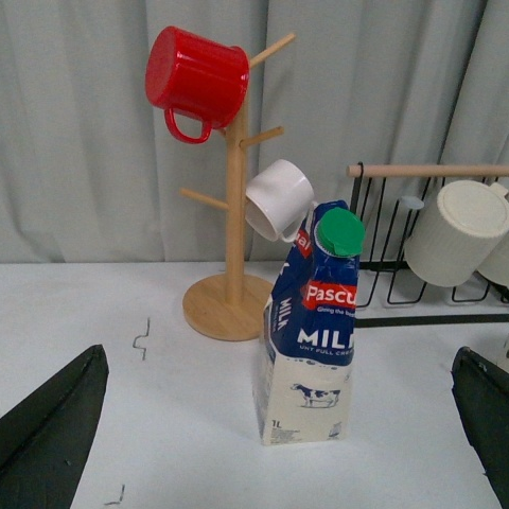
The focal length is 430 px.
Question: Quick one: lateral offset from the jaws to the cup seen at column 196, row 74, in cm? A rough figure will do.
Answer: Just about 4 cm left.

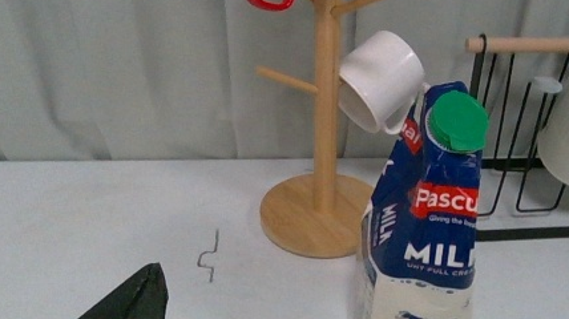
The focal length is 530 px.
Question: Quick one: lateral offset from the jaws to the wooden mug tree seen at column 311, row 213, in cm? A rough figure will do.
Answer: Just about 2 cm left.

